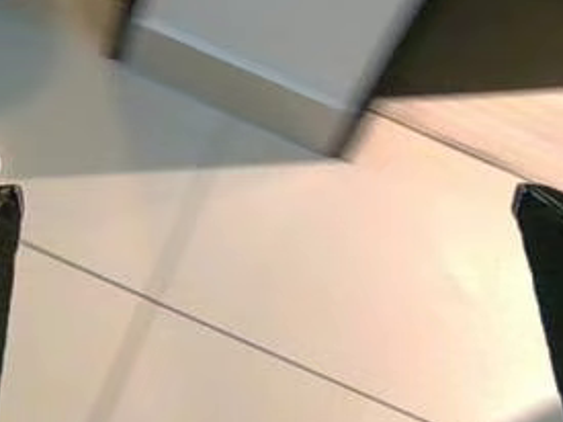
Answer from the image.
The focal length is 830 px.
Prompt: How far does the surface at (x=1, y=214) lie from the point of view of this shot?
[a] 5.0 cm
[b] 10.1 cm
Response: b

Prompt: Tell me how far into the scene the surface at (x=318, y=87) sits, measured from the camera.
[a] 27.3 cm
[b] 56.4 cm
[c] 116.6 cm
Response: c

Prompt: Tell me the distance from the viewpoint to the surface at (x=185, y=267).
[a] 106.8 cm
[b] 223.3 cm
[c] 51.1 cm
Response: a

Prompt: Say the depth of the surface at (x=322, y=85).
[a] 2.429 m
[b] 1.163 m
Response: b

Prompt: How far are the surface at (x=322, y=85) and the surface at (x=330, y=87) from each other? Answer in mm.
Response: 12 mm

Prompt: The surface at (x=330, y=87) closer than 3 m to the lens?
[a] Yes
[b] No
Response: a

